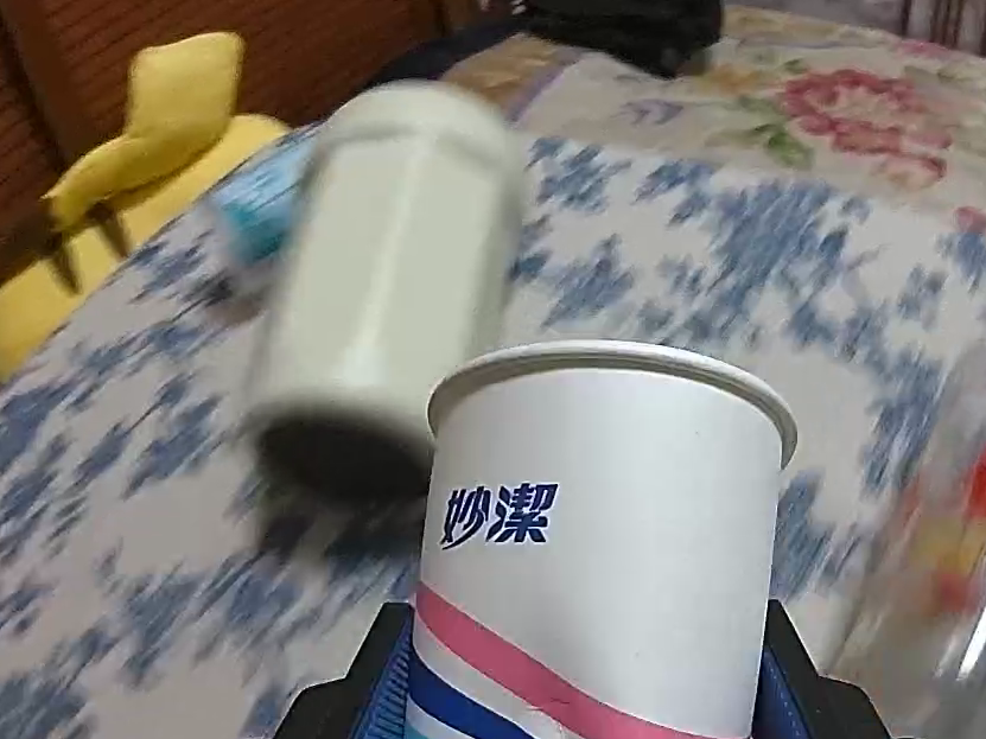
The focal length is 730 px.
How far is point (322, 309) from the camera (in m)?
0.191
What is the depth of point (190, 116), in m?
0.565
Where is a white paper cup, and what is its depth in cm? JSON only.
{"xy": [593, 663], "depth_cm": 8.7}
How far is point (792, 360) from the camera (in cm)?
25.7
